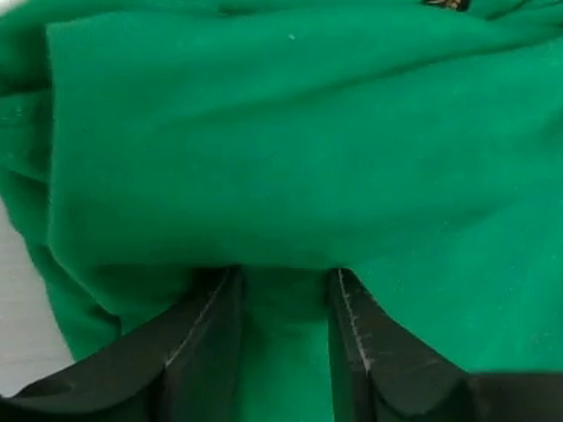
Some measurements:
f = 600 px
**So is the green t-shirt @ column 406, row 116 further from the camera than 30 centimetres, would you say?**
no

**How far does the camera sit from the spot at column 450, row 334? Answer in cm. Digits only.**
18.2

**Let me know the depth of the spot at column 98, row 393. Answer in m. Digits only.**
0.073

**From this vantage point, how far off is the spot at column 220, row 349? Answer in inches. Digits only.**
4.6

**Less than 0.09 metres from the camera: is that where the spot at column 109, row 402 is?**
yes

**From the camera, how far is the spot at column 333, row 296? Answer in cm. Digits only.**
12.7

